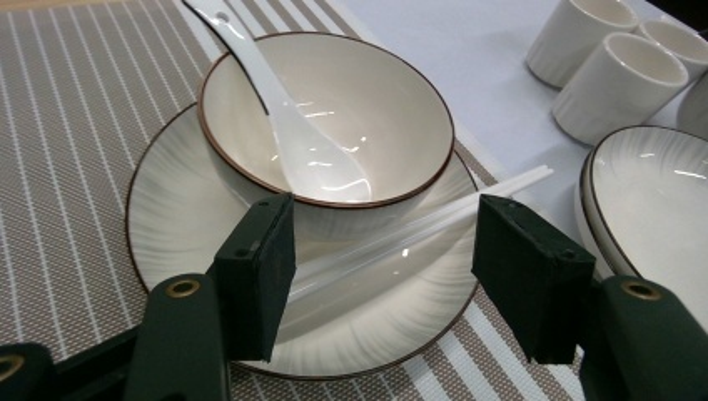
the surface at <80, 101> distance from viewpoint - 23 centimetres
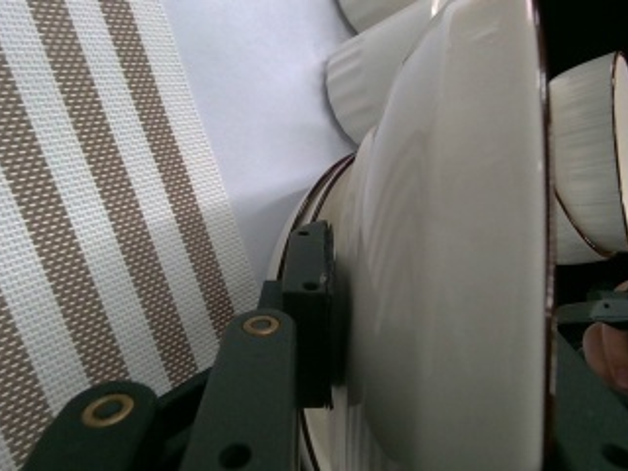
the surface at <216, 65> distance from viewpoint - 18 centimetres
